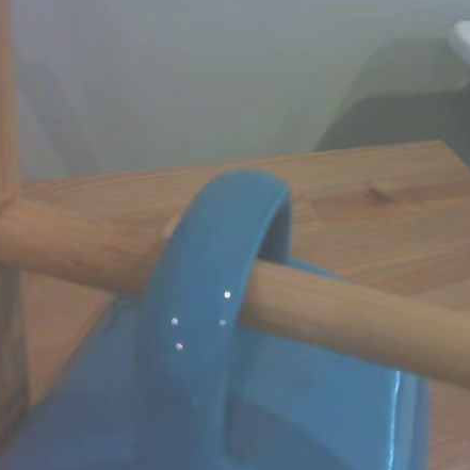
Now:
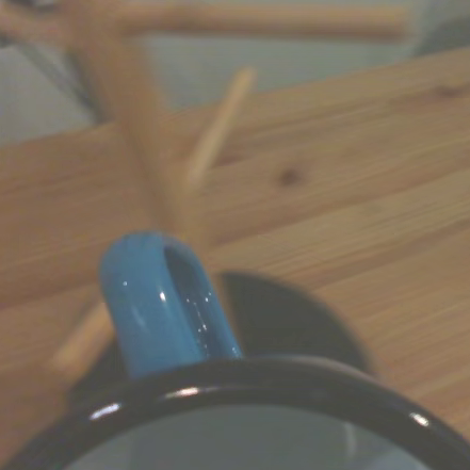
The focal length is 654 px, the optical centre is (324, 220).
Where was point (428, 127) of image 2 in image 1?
[355, 238]
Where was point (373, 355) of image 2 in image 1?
out of view
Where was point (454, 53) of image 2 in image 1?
[387, 149]
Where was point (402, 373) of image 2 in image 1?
out of view
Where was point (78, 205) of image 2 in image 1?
out of view
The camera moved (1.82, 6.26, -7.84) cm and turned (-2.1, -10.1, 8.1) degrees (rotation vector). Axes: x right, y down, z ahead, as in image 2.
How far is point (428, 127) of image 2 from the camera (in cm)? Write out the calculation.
Same point in image 1: (355, 238)
Lens distortion: small
Without the rotation = (355, 238) rotated by (2.1, 10.1, -8.1) degrees = (473, 201)
Parallax in y = 201 − 127 = 74 px
Pixels from centre = 201 − 220 = -19 px
Depth = (focal length × move down − pixels from centre × move ahead) ÷ parallax = (654 × 6.26 − (-19) × (-7.84)) ÷ 74 = (4094.04 − 148.96) ÷ 74 = 3945.08 ÷ 74 = 53.3 cm
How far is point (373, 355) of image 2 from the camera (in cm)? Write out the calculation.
Same point in image 1: out of view, so can't triangulate
Depth by eye ≈ 36.7 cm
